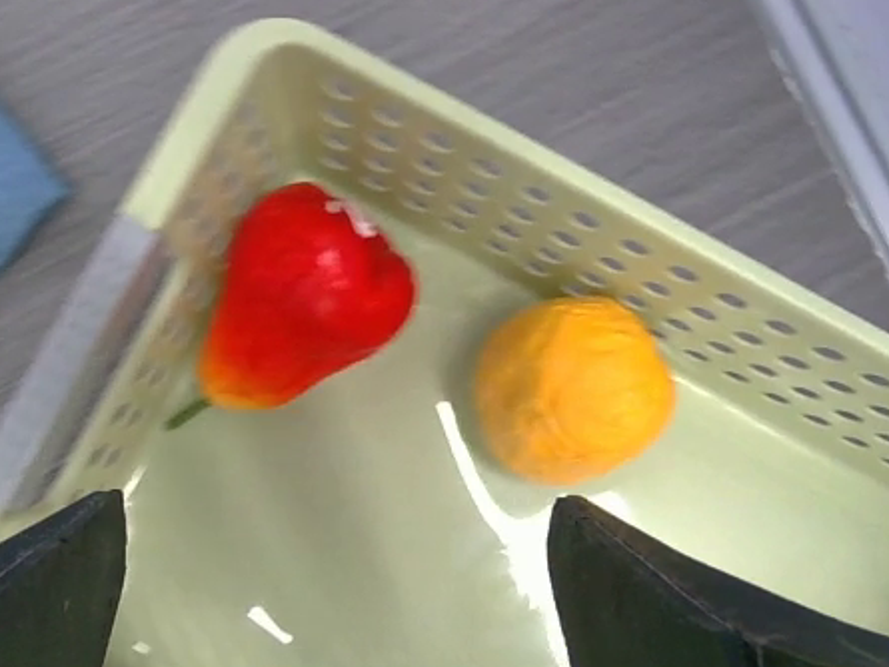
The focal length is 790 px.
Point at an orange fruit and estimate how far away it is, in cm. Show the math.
Location: (570, 388)
Edges: (481, 432), (656, 345)
Apparent size = √((656 - 481)² + (432 - 345)²) = 195 px
Physical size ≈ 5.8 cm
Distance = focal length · physical size / apparent size = 790 · 5.8 / 195 = 23.5 cm
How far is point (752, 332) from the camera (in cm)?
21.7
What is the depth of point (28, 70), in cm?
27.6
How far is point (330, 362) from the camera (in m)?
0.236
